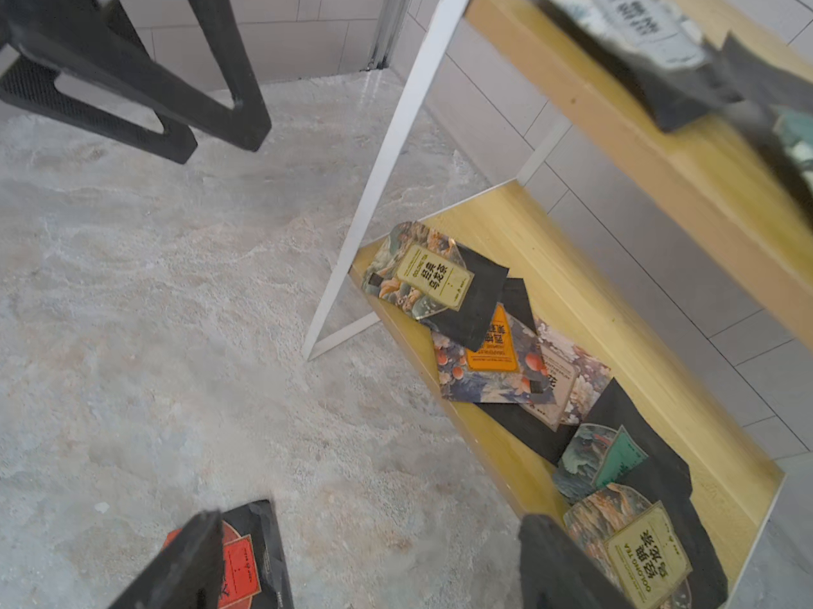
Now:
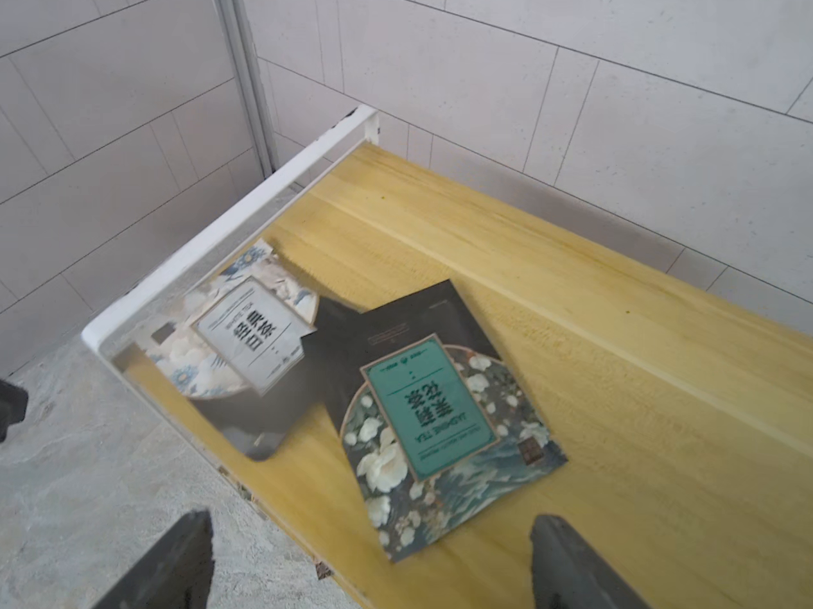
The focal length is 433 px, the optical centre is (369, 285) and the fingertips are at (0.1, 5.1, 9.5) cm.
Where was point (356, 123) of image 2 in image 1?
out of view
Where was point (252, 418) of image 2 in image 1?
[656, 82]
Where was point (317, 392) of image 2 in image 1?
[717, 105]
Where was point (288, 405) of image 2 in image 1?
[692, 99]
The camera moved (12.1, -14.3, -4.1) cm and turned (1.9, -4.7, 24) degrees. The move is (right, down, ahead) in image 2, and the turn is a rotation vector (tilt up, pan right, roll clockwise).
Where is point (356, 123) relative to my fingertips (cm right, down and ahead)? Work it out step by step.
In image 1: out of view, so can't triangulate
Estimated depth ≈ 26.2 cm
Right of the camera ≈ -0.8 cm
Down from the camera ≈ -9.2 cm
Offset = (right, down, depth) - fingertips = (-0.8, -9.2, 26.2) - (0.1, 5.1, 9.5) = (-0.9, -14.3, 16.7) cm
Would the fingertips close on that exact spot? no
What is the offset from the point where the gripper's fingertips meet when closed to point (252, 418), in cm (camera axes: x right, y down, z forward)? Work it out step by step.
In image 1: (656, 82)
Lens distortion: small
Corrected for the turn = (656, 82) rotated by (-1.9, 4.7, -24) degrees = (592, -20)
Shift in y = -20 - 418 = -438 px
Pixels from centre = -20 - 285 = -305 px
Depth = (focal length * move down - pixels from centre * move ahead) / shift = (433 * (-14.3) - (-305) * (-4.1)) / (-438) = (-6191.9 - 1250.5) / (-438) = -7442.4 / (-438) = 17.0 cm
Right of the camera ≈ -4.6 cm
Down from the camera ≈ 4.8 cm
Offset = (right, down, depth) - fingertips = (-4.6, 4.8, 17.0) - (0.1, 5.1, 9.5) = (-4.7, -0.3, 7.5) cm
Would the fingertips close on that exact spot? no
